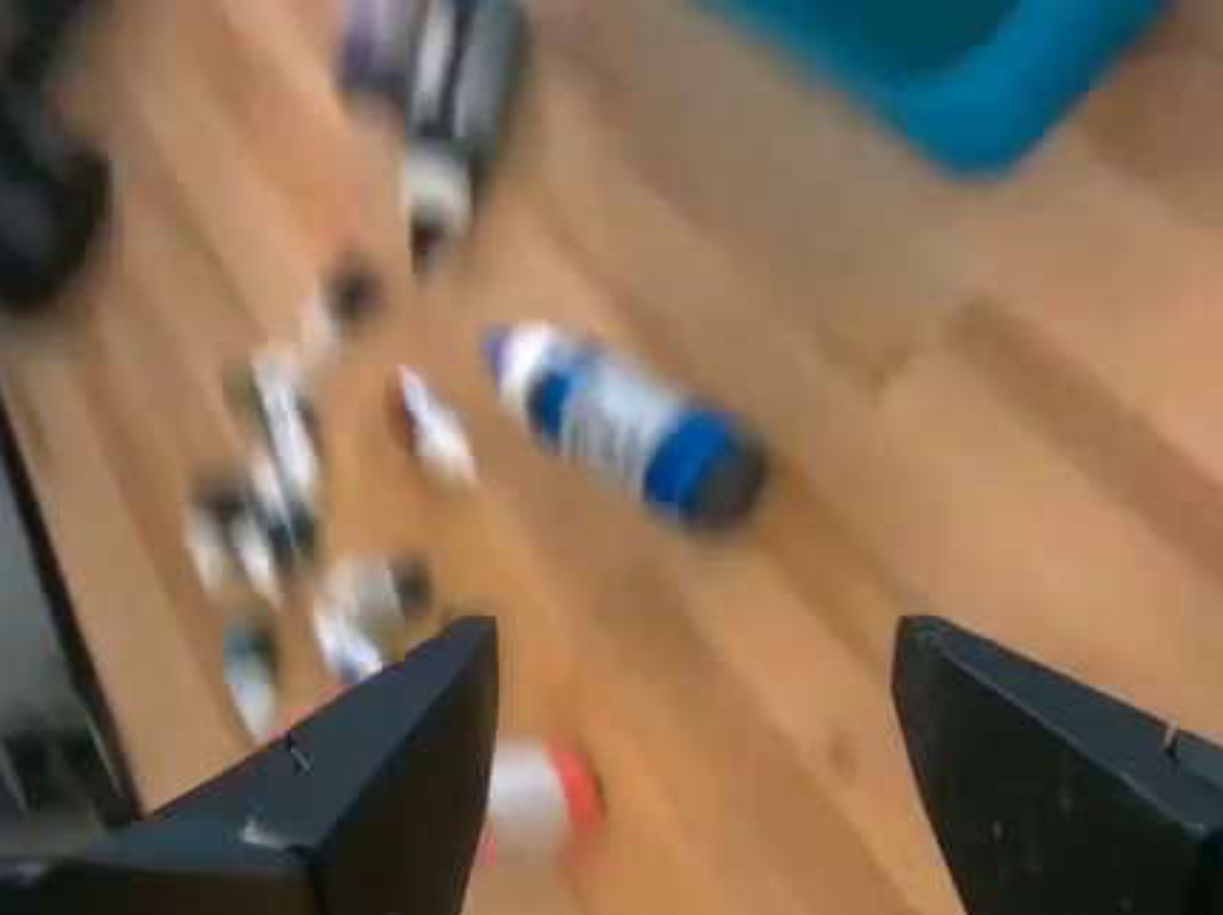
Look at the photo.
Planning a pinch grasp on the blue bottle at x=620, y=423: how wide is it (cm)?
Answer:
3.5cm wide.
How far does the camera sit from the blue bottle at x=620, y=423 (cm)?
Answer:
I'd say 28.7cm.
